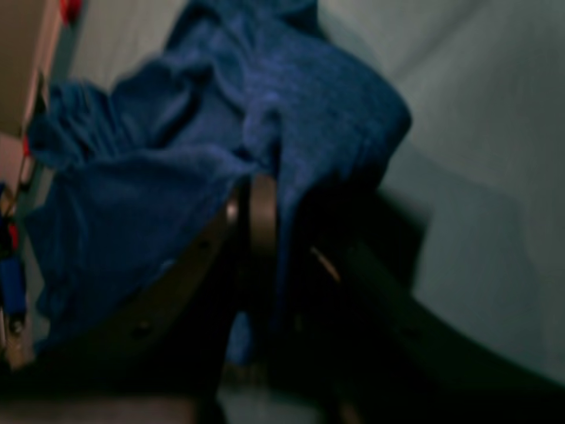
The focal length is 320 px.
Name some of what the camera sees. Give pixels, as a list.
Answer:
- shirt (182, 177)

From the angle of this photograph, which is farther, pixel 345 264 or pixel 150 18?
pixel 150 18

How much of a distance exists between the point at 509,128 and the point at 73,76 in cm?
49.2

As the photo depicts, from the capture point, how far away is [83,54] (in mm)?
393

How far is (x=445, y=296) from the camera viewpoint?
120mm

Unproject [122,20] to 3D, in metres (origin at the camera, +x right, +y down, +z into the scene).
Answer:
(-0.159, -0.190, 0.316)

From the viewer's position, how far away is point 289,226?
92 millimetres

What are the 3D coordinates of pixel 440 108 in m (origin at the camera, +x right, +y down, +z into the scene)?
(0.059, -0.039, 0.122)

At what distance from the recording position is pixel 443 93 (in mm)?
121

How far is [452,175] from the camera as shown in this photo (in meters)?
0.119

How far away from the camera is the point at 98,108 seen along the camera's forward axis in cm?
30.7

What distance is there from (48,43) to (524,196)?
0.665 meters

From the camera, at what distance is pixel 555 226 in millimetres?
99

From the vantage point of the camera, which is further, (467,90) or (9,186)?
(9,186)

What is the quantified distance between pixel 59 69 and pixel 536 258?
58.9cm

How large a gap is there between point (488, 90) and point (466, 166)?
1.04 inches

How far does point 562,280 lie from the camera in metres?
0.097

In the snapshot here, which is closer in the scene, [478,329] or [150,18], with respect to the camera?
[478,329]
